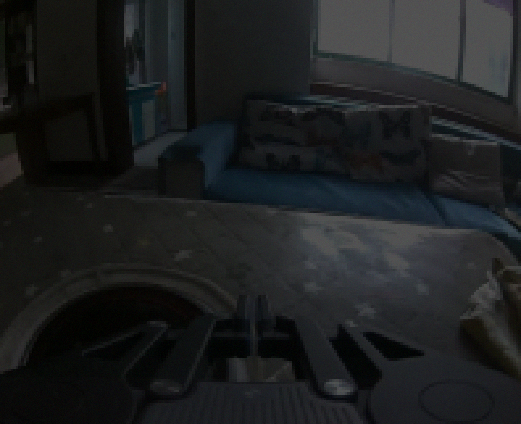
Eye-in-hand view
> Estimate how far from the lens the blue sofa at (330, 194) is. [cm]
130 centimeters
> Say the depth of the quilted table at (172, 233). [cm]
44 centimeters
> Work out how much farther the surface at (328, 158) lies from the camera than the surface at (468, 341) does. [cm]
130 centimeters
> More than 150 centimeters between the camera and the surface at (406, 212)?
No
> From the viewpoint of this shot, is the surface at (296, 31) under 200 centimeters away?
Yes
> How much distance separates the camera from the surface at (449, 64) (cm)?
200 centimeters
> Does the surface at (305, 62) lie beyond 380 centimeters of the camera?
No
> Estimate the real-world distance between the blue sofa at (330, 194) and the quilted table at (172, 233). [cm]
98 centimeters
